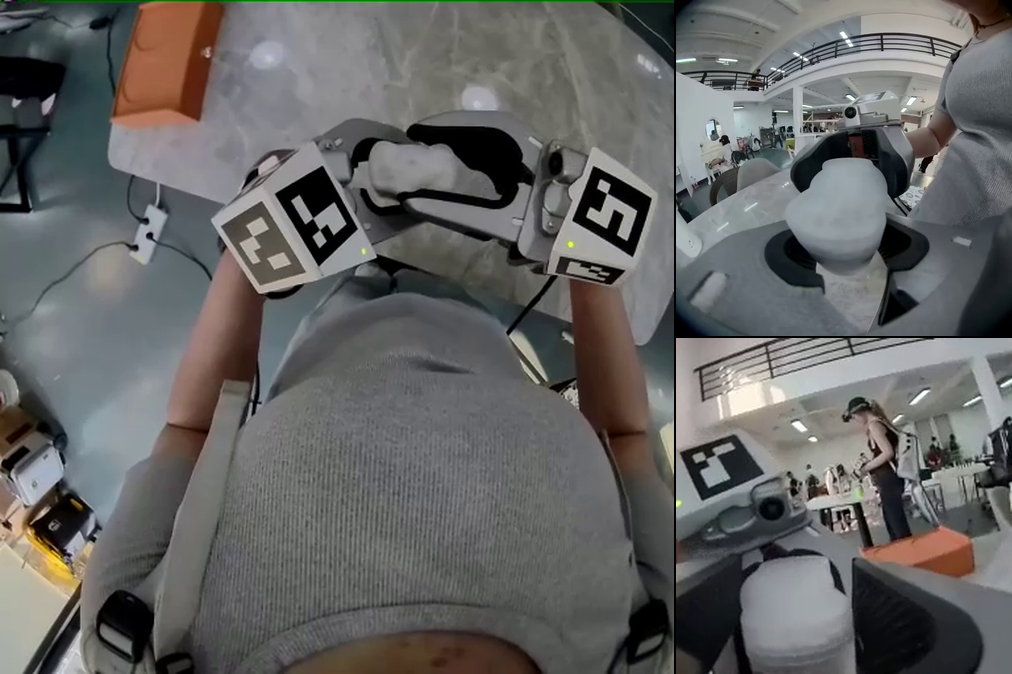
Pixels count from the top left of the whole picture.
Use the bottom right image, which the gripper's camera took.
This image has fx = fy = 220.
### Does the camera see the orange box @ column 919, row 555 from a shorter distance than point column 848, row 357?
yes

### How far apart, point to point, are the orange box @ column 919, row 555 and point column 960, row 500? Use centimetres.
400.3 centimetres

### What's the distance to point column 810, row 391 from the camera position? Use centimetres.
325.4 centimetres

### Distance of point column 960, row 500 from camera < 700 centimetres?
yes

